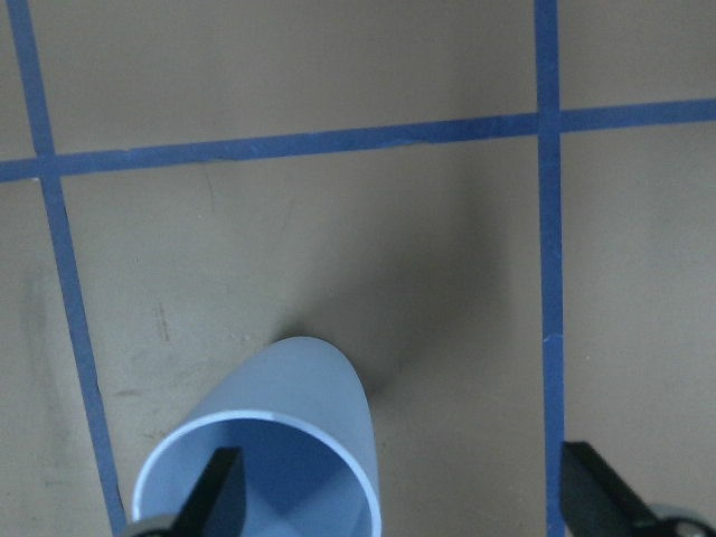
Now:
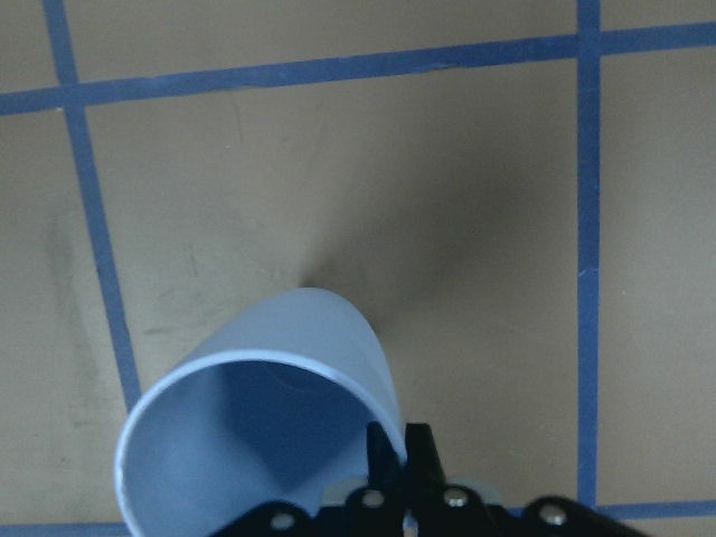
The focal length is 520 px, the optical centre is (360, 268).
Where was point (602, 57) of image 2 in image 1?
[561, 134]
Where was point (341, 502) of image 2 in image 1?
on the gripper
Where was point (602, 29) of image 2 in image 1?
[561, 108]
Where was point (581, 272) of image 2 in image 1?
[545, 337]
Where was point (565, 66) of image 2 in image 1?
[526, 143]
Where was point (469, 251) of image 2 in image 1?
[436, 317]
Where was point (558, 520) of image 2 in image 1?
on the gripper
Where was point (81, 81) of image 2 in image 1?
[57, 152]
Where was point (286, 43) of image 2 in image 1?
[257, 118]
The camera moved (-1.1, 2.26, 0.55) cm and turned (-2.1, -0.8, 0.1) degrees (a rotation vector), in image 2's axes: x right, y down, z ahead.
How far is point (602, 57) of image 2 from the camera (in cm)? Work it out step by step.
In image 1: (561, 134)
Lens distortion: small
Corrected for the turn = (561, 134) rotated by (2.1, 0.8, -0.1) degrees = (571, 112)
Parallax in y = 112 - 57 = 55 px
Pixels from centre = 112 - 268 = -156 px
Depth = (focal length × move down - pixels from centre × move ahead) / parallax = (520 × 2.26 - (-156) × 0.55) / 55 = (1175.2 - (-85.8)) / 55 = 1261 / 55 = 22.9 cm
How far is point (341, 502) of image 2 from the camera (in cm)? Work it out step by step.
In image 1: it moves with the camera, so can't triangulate
Depth ≈ 11.6 cm
